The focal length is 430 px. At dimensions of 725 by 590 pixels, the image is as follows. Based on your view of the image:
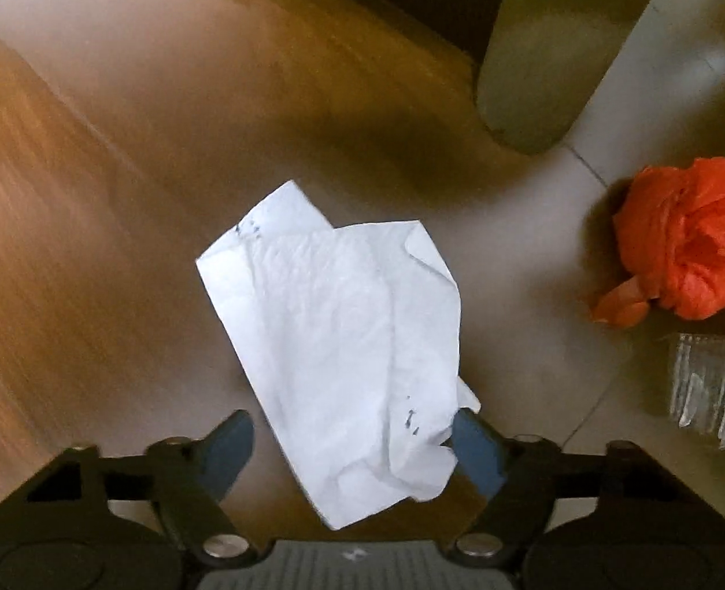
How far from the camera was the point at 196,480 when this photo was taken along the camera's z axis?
0.080 m

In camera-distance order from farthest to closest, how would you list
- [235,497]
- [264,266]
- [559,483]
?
1. [235,497]
2. [264,266]
3. [559,483]

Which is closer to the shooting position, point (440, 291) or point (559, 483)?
point (559, 483)

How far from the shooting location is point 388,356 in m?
0.150

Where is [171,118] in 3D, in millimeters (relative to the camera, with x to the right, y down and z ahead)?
(-90, -84, 179)

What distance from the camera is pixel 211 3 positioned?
0.179 meters

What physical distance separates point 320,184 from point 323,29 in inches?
3.25

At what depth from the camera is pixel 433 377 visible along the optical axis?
0.150 meters

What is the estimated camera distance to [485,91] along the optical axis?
0.580 feet

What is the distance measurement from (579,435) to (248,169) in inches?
7.71

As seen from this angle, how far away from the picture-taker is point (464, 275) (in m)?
0.181

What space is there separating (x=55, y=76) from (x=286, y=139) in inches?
6.08

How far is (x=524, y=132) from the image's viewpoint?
0.177 meters

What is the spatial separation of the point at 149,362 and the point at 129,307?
0.090 feet

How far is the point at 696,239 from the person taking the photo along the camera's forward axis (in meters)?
0.138

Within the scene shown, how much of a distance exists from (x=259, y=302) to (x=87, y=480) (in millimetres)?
89

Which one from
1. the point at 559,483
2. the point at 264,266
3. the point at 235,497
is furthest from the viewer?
the point at 235,497

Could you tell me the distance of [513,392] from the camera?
18.1 centimetres

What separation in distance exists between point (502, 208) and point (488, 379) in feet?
0.246

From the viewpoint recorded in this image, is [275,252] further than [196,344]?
No

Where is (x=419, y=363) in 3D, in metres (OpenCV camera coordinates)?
(0.020, 0.024, 0.150)

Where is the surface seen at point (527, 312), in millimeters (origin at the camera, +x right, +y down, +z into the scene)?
(73, 7, 181)

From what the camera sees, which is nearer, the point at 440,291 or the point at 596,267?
the point at 440,291
